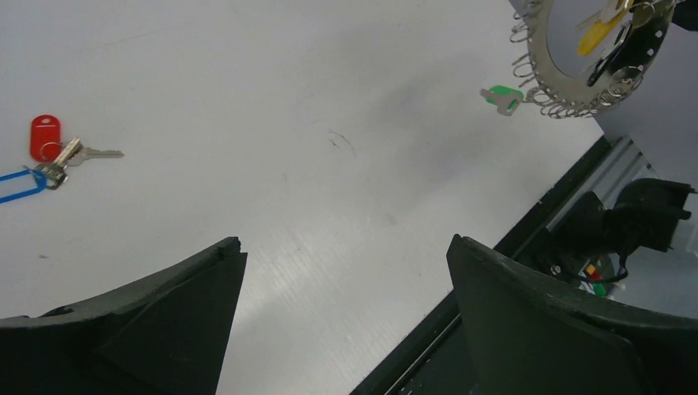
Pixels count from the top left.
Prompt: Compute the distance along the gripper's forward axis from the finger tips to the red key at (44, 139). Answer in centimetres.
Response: ~16.7 centimeters.

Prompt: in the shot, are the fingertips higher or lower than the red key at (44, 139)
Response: Lower.

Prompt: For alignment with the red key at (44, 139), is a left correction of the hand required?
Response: Yep.

